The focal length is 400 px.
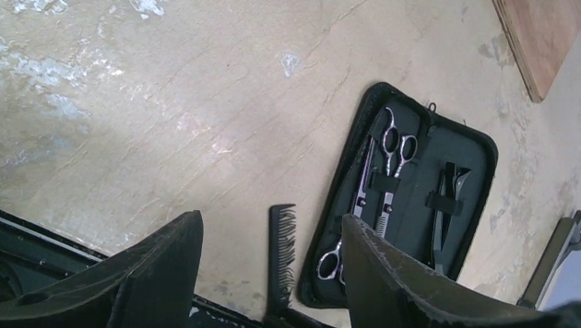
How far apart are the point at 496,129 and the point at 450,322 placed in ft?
1.703

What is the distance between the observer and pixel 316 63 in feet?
1.018

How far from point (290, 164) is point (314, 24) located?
0.110 m

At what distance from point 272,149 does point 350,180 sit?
0.088 metres

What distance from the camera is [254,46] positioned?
0.275m

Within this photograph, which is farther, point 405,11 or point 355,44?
point 405,11

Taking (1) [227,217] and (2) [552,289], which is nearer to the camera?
(1) [227,217]

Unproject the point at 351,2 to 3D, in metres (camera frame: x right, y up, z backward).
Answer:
(0.050, 0.131, -0.319)

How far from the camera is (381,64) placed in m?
0.354

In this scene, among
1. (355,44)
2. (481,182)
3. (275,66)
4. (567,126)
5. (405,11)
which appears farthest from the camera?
(567,126)

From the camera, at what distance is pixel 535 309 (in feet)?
2.166

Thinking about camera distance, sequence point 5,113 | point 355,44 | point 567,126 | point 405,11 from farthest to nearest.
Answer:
point 567,126 → point 405,11 → point 355,44 → point 5,113

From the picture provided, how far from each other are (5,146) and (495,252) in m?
0.603

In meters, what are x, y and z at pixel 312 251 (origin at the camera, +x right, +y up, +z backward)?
(0.019, -0.076, -0.347)

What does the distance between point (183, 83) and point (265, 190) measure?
0.103 meters

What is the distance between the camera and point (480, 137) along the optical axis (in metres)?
0.417

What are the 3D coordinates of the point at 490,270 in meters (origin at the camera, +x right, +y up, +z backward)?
(0.294, -0.157, -0.581)

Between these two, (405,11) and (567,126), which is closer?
(405,11)

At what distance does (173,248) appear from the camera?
10.9cm

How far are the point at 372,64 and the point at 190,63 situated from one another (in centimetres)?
16.8

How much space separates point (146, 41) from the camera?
0.232 metres

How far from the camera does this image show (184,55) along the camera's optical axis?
0.248 metres

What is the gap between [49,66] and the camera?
0.676 ft
